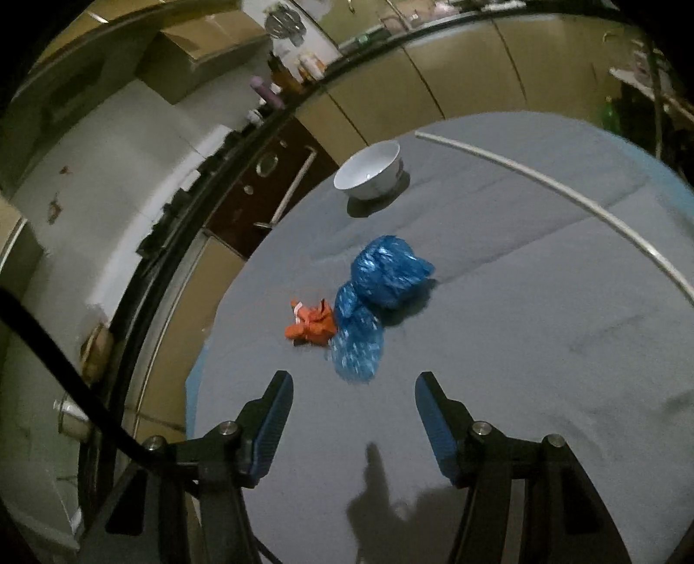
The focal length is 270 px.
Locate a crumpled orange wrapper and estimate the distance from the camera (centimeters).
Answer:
311,326, 30 cm
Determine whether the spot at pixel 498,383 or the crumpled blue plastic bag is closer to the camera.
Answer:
spot at pixel 498,383
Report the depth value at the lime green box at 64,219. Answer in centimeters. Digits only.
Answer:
Can't see any lime green box.
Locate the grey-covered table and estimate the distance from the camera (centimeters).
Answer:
521,369, 17 cm
